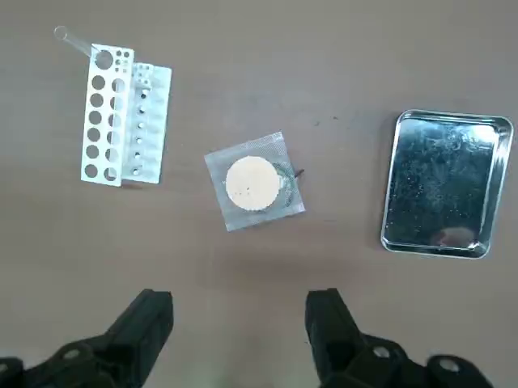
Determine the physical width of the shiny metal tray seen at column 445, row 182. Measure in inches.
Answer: Approximately 8.1 inches
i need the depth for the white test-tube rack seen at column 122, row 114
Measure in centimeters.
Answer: Approximately 50.6 centimeters
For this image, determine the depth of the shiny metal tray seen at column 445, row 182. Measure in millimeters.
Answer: Approximately 584 millimeters
